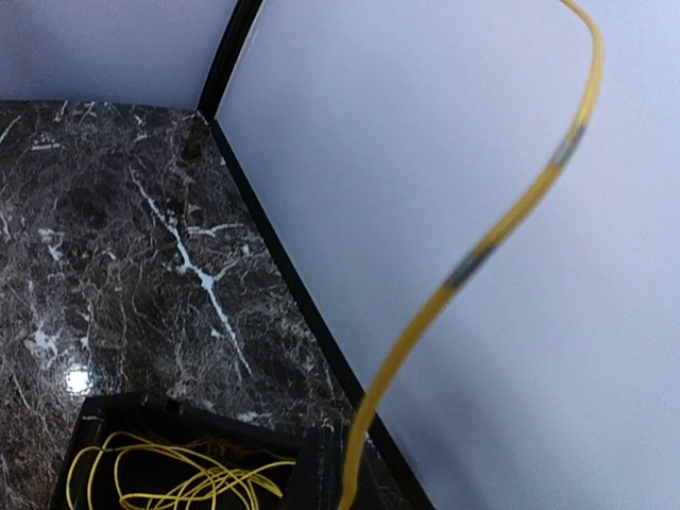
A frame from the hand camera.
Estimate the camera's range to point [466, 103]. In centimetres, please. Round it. 25
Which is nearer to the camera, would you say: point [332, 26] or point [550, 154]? point [550, 154]
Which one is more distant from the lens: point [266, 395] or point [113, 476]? point [266, 395]
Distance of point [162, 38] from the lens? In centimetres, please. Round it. 47
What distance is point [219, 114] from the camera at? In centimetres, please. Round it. 59
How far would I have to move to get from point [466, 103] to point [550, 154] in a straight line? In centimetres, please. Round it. 8
